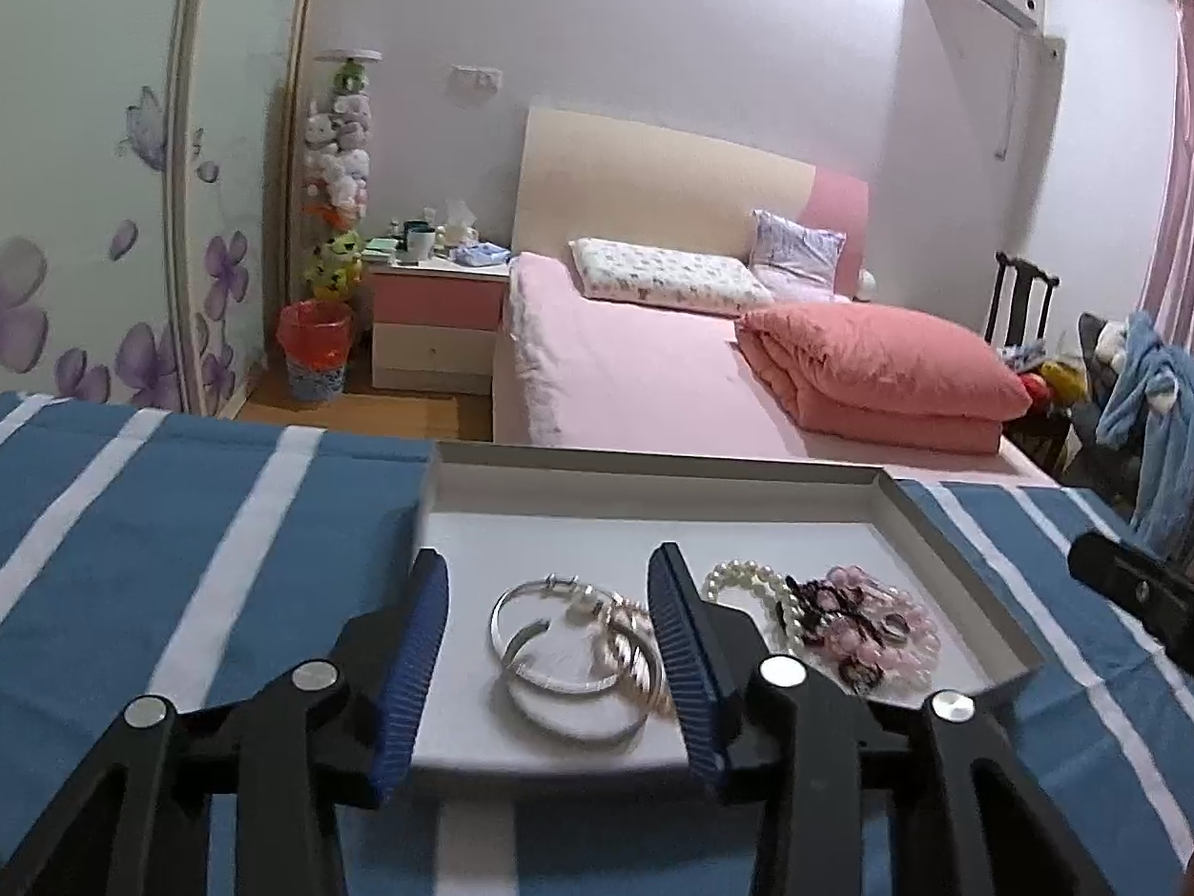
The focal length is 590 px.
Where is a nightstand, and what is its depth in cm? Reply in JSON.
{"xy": [436, 308], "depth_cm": 189.5}
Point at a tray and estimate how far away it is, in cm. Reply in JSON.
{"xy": [510, 515], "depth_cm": 33.7}
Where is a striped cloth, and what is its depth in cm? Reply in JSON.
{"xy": [71, 558], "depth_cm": 23.1}
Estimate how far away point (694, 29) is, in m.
1.830
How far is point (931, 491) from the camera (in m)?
0.431
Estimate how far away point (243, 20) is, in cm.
124.1
